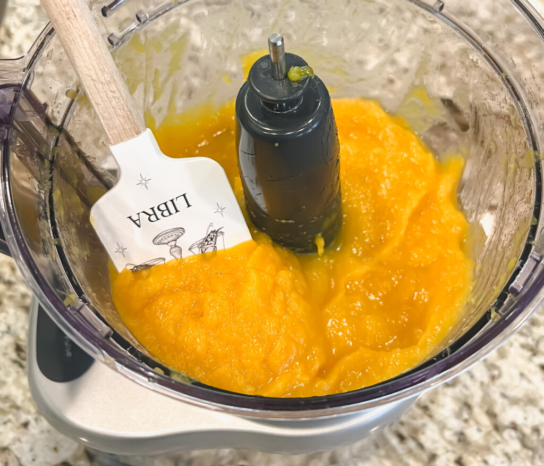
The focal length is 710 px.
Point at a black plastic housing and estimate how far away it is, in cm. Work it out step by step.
Pixel: (289, 156)
Endpoints: (268, 57), (306, 251)
Size in pixels = sqrt((306 - 268)^2 + (251 - 57)^2) = 198 px
Physical size: about 9.5 cm
Distance = focal length * physical size / size in pixels = 710 * 9.5 / 198 = 34.1 cm
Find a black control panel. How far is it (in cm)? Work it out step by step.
Pixel: (58, 352)
Endpoints: (38, 307), (75, 378)
Size in pixels = sqrt((75 - 38)^2 + (378 - 307)^2) = 80 px
Physical size: about 4.0 cm
Distance = focal length * physical size / size in pixels = 710 * 4.0 / 80 = 35.5 cm
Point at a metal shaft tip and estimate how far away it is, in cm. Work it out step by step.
Pixel: (277, 57)
Endpoints: (274, 32), (280, 80)
Size in pixels = sqrt((280 - 274)^2 + (80 - 32)^2) = 48 px
Physical size: about 2.0 cm
Distance = focal length * physical size / size in pixels = 710 * 2.0 / 48 = 29.6 cm
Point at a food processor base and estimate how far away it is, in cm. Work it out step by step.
Pixel: (161, 415)
Endpoints: (28, 380), (395, 418)
Size in pixels = sqrt((395 - 28)^2 + (418 - 380)^2) = 369 px
Physical size: about 18.0 cm
Distance = focal length * physical size / size in pixels = 710 * 18.0 / 369 = 34.6 cm
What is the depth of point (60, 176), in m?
0.36
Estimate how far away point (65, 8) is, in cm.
29.7
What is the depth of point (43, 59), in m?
0.35
